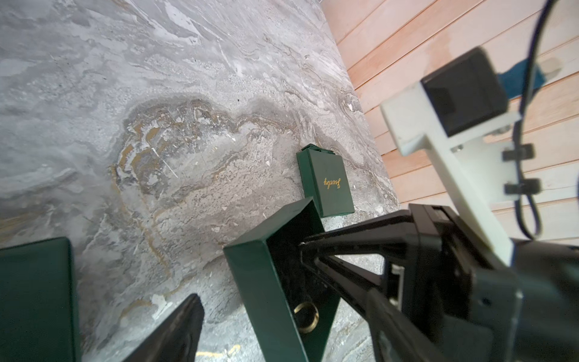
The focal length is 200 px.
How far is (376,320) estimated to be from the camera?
8.4cm

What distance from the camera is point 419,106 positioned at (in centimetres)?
9.8

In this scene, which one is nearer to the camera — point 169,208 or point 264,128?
point 169,208

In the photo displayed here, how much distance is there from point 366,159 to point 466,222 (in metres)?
0.35

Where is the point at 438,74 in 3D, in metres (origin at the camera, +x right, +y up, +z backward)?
(0.072, 0.049, -0.095)

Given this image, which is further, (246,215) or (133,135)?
(246,215)

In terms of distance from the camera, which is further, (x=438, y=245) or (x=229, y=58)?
(x=229, y=58)

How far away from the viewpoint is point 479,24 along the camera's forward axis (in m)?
0.40

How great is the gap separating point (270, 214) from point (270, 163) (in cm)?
5.7

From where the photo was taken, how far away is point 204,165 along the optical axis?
179 millimetres

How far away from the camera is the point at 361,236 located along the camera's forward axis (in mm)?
127

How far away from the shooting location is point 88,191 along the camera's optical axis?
0.12 meters

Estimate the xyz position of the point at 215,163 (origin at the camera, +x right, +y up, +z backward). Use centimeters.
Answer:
(-6.4, 1.8, -18.7)

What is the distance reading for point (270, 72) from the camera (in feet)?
0.92

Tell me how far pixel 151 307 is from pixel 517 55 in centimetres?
65.0

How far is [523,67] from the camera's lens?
9.4 centimetres

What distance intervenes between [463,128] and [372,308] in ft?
0.28
